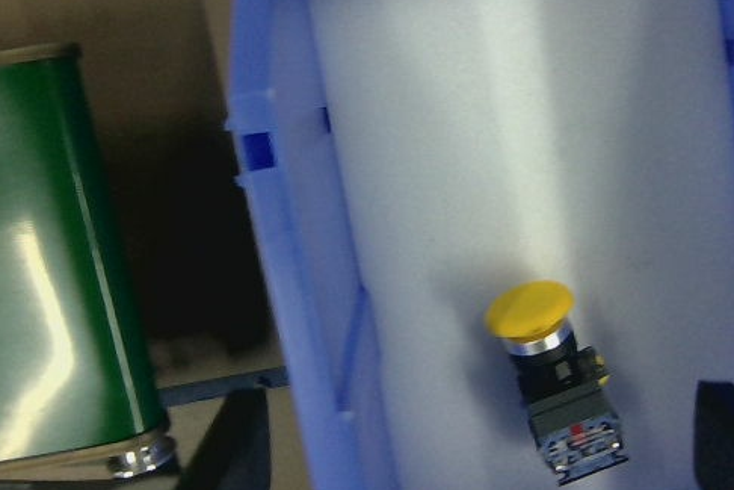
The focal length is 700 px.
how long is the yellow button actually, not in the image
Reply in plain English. In the real world, the longest dimension of the yellow button is about 3.6 cm.
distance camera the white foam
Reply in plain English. The white foam appears at a camera distance of 30.4 cm.
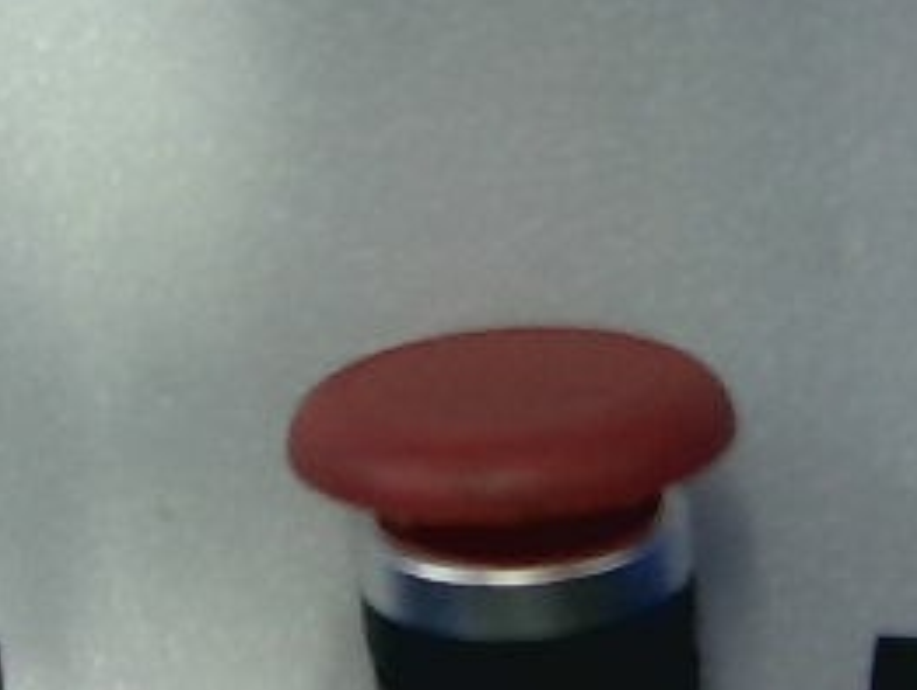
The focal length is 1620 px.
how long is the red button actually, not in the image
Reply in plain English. In the real world, the longest dimension of the red button is about 3.6 cm.
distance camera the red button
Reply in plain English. The red button appears at a camera distance of 13.0 cm.
